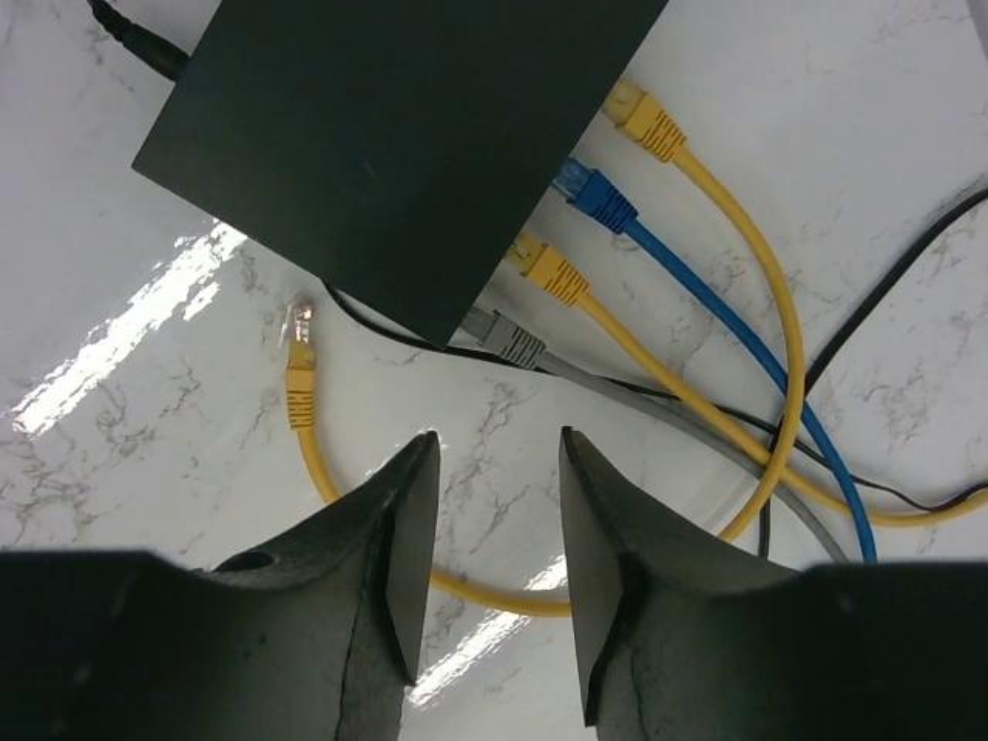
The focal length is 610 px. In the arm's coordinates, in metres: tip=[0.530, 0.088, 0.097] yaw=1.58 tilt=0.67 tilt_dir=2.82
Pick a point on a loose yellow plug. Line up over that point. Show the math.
Loose yellow plug: at (301, 372)
Spot straight below the gripper: (445, 370)
Gap right in the image ≈ -0.050 m
Gap up in the image ≈ 0.005 m
Image right, in the arm's axes = (cos(yaw), sin(yaw)) = (cos(1.58), sin(1.58)) = (-0.009, 1.000)
Image up, in the arm's axes = (-sin(yaw), cos(yaw)) = (-1.000, -0.009)
Move = gap right × image right + gap up × image up = -0.050 × (-0.009, 1.000) + 0.005 × (-1.000, -0.009) = (-0.005, -0.050) m
Goal = tip + move = (0.530, 0.088) + (-0.005, -0.050) = (0.525, 0.038) m
Distance to move = √((-0.005)² + (-0.050)²) = 0.050 m
Already lined up (within 0.02 m)? 0.050 ≥ 0.02, so no
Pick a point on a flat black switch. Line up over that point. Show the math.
Flat black switch: at (403, 139)
Spot straight below the gripper: (445, 370)
Gap right in the image ≈ -0.015 m
Gap up in the image ≈ 0.076 m
Image right, in the arm's axes = (cos(yaw), sin(yaw)) = (cos(1.58), sin(1.58)) = (-0.009, 1.000)
Image up, in the arm's axes = (-sin(yaw), cos(yaw)) = (-1.000, -0.009)
Move = gap right × image right + gap up × image up = -0.015 × (-0.009, 1.000) + 0.076 × (-1.000, -0.009) = (-0.076, -0.016) m
Goal = tip + move = (0.530, 0.088) + (-0.076, -0.016) = (0.454, 0.072) m
Distance to move = √((-0.076)² + (-0.016)²) = 0.078 m
Already lined up (within 0.02 m)? 0.078 ≥ 0.02, so no
